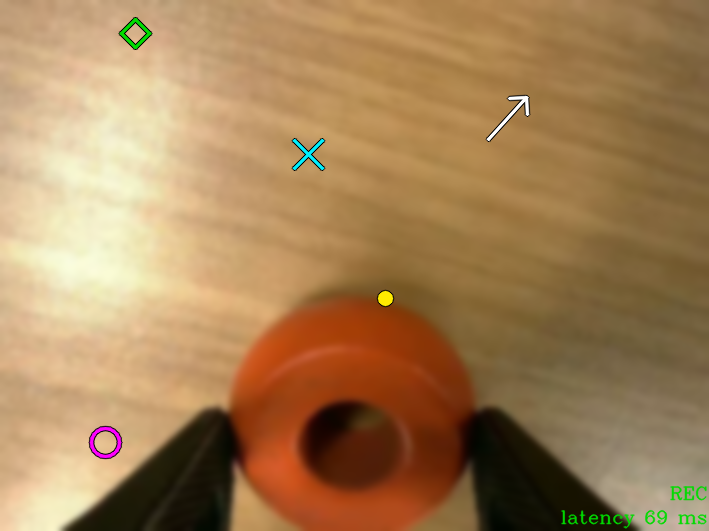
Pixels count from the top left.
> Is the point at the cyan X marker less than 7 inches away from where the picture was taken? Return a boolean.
True
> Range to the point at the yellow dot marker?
4.0 inches
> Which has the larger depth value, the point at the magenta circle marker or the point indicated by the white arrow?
The point at the magenta circle marker
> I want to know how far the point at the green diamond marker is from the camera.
3.5 inches
